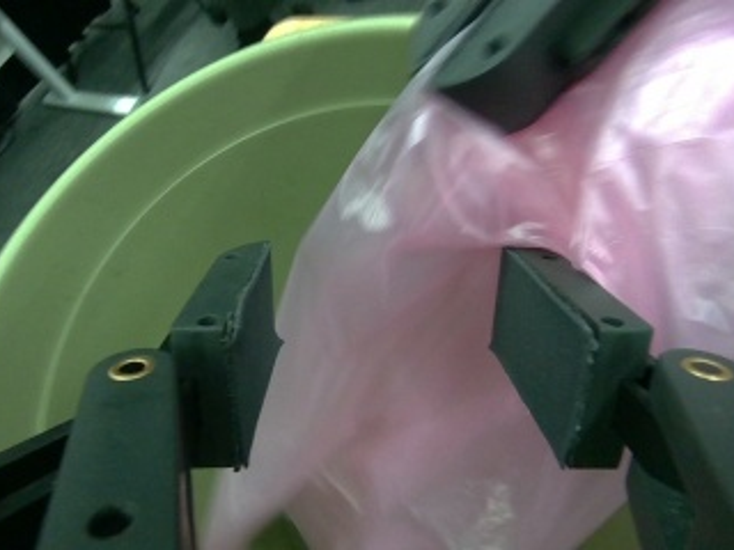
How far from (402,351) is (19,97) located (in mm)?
2168

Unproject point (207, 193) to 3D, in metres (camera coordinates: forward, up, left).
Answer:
(0.209, 0.035, 0.068)

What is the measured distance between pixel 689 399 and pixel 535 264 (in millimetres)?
36

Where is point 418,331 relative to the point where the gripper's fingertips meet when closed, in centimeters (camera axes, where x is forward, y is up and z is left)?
(0.9, -0.7, -0.7)

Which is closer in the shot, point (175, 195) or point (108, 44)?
point (175, 195)

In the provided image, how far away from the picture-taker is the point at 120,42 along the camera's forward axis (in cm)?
182.4

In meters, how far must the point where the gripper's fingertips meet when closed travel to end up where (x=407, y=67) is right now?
0.104

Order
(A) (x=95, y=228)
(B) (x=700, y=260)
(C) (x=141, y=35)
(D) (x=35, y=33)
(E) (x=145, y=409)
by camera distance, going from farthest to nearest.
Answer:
(C) (x=141, y=35), (D) (x=35, y=33), (A) (x=95, y=228), (B) (x=700, y=260), (E) (x=145, y=409)

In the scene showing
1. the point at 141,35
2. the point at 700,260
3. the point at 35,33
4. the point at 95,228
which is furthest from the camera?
the point at 141,35

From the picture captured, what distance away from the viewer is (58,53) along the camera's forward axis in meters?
1.719

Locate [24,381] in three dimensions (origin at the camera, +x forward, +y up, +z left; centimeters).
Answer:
(15.8, -3.5, 11.4)

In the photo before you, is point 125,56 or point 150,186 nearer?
point 150,186

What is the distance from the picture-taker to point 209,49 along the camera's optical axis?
1672 millimetres

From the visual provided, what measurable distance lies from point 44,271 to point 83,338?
0.028m

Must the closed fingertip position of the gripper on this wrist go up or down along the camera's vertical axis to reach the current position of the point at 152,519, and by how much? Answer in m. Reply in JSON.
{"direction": "down", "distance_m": 0.017}

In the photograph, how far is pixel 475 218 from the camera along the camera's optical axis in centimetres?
10.1

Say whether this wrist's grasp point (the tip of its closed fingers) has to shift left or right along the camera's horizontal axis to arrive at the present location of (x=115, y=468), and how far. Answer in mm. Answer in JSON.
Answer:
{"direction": "left", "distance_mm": 33}

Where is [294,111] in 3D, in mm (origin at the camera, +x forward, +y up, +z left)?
(198, 66, 29)

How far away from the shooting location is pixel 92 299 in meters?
0.185

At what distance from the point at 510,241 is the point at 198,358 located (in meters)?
0.064

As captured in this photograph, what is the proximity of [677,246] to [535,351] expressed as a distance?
35mm

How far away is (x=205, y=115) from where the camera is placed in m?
0.190

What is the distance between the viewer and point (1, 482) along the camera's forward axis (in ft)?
0.208

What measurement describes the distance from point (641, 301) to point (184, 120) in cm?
16.5

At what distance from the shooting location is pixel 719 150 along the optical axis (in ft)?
0.312

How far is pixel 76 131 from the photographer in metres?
1.668
